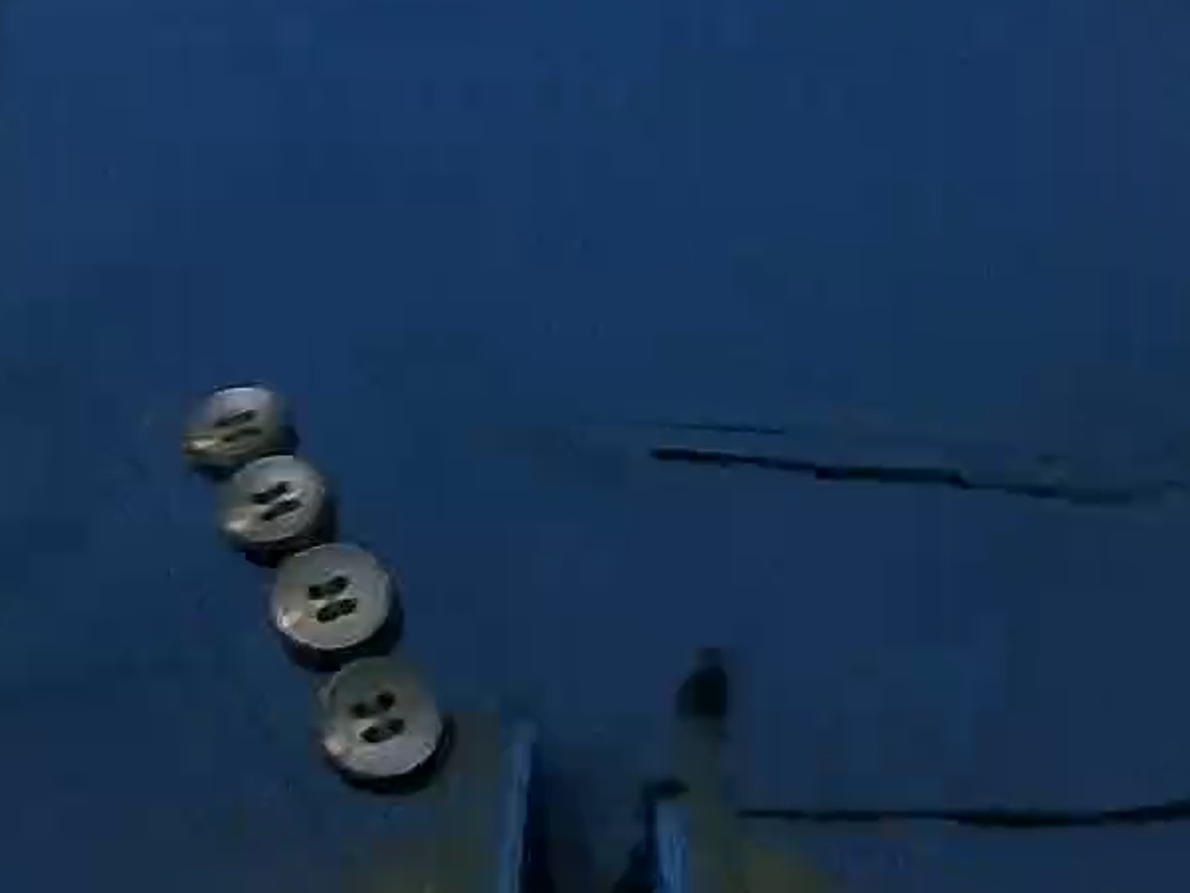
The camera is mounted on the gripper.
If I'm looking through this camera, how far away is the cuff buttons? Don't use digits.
Fourteen centimetres.
